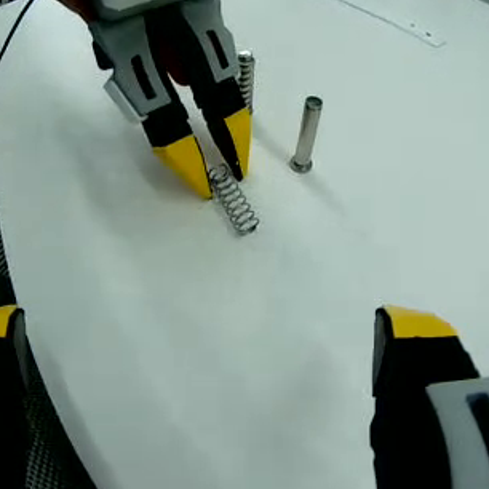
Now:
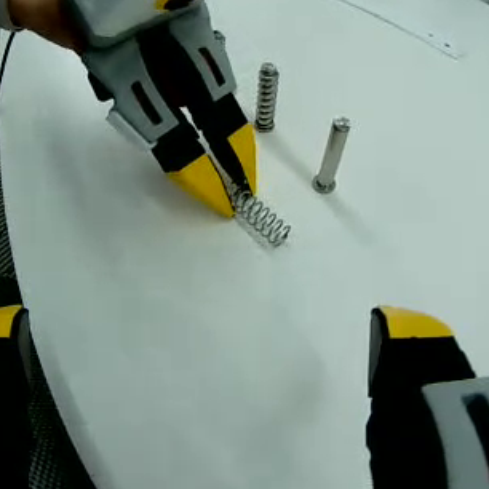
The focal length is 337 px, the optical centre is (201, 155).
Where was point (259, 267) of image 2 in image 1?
[238, 252]
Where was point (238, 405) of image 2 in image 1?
[222, 385]
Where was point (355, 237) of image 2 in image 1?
[336, 220]
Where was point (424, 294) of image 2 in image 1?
[407, 276]
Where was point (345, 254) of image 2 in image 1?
[326, 237]
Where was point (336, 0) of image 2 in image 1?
out of view
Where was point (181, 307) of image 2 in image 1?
[164, 290]
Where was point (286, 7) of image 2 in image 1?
[270, 2]
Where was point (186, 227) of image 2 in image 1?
[169, 213]
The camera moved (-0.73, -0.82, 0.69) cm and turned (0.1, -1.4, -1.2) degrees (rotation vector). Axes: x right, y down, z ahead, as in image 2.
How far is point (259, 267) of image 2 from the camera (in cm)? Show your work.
Match in image 1: (238, 252)
Lens distortion: too large to triangulate
Depth by eye ≈ 19.3 cm
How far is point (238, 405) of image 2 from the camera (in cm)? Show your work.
Match in image 1: (222, 385)
Lens distortion: too large to triangulate
Depth by eye ≈ 13.5 cm
